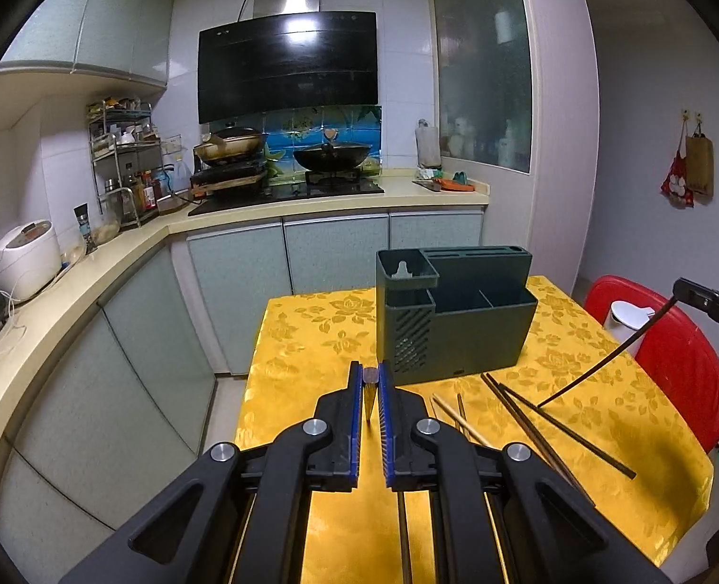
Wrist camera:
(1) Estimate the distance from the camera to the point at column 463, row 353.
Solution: 35.7 centimetres
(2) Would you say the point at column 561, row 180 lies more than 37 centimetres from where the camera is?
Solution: Yep
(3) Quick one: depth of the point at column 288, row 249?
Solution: 98.8 centimetres
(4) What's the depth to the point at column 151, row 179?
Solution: 104.6 centimetres
